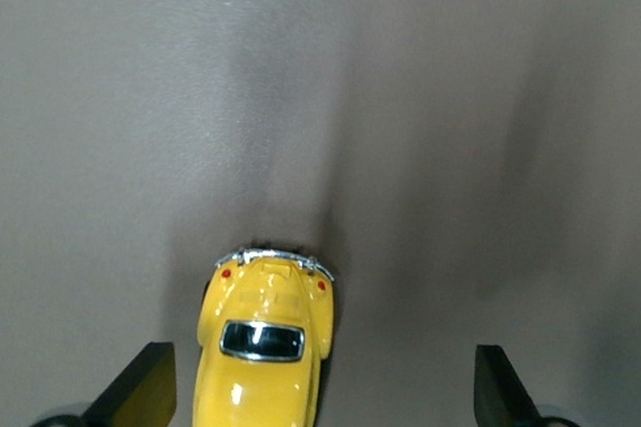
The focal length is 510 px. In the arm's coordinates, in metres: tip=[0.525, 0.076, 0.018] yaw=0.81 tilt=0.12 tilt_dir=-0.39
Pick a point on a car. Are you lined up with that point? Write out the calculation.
Car: pixel (265, 326)
Where the gripper would land: (327, 344)
Gap right in the picture ≈ -0.018 m
Gap up in the picture ≈ 0.013 m
Picture right, in the arm's axes = (cos(yaw), sin(yaw)) = (cos(0.81), sin(0.81)) = (0.689, 0.724)
Picture up, in the arm's axes = (-sin(yaw), cos(yaw)) = (-0.724, 0.689)
Move = gap right * picture right + gap up * picture up = -0.018 * (0.689, 0.724) + 0.013 * (-0.724, 0.689) = (-0.022, -0.004) m
Target = tip + move = (0.525, 0.076) + (-0.022, -0.004) = (0.503, 0.072) m
Length of the move = sqrt((-0.022)^2 + (-0.004)^2) = 0.022 m
Lined up (within 0.02 m)? 0.022 >= 0.02, so no
